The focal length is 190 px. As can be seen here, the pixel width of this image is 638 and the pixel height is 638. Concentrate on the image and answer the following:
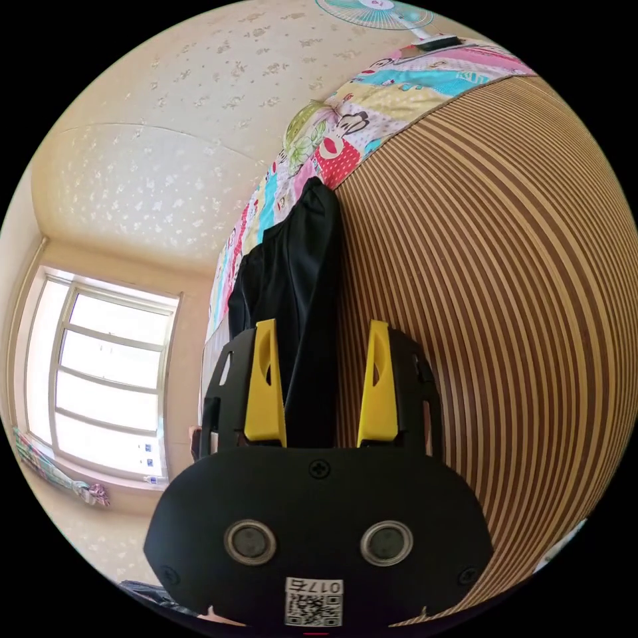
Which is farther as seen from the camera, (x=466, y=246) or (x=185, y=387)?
(x=185, y=387)

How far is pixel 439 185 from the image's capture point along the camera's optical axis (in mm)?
138

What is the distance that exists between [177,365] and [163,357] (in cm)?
26.8

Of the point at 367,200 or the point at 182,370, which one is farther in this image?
the point at 182,370

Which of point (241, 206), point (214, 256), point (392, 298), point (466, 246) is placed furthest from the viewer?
point (214, 256)

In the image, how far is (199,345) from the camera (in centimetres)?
145.0

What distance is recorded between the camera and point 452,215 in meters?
0.130

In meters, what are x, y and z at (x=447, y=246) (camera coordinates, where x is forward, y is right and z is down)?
(0.133, 0.116, -0.071)

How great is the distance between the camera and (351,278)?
0.217 metres

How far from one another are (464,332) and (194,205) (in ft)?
4.772

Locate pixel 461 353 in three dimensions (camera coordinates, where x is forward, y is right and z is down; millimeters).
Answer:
(116, 109, 20)

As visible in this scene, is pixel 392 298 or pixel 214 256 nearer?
pixel 392 298

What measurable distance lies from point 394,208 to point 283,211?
38.6cm

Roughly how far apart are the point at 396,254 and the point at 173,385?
1729 mm

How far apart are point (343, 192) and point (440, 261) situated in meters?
0.213

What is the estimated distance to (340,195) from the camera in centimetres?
26.4

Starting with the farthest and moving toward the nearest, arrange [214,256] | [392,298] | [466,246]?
[214,256] > [392,298] > [466,246]

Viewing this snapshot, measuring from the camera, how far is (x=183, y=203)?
0.872m

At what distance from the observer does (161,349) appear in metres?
1.378

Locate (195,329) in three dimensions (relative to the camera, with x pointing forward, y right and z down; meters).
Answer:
(1.459, -1.098, 0.025)

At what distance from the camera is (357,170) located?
244 mm

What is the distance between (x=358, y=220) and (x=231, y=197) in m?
1.123

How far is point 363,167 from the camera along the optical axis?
0.235m
